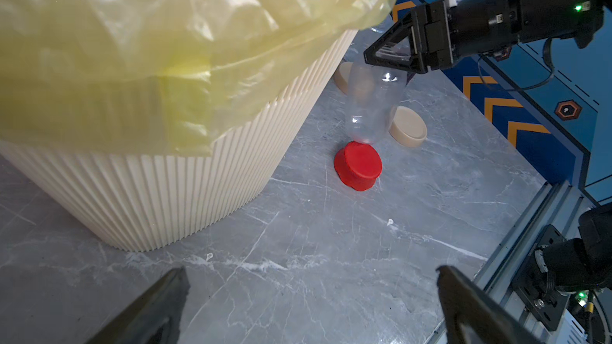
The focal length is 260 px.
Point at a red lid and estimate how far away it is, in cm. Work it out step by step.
Location: (357, 162)
Edge pixels: (338, 152), (377, 177)
Size in the image = sqrt((377 - 338)^2 + (177 - 152)^2) = 46 px
Physical size ≈ 6.7 cm
Depth = focal length * physical size / size in the image = 260 * 6.7 / 46 = 37.9 cm
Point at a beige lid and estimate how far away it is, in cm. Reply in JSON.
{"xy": [409, 127], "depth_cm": 48.8}
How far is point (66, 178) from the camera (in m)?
0.126
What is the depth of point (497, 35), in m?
0.255
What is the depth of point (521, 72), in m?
0.656
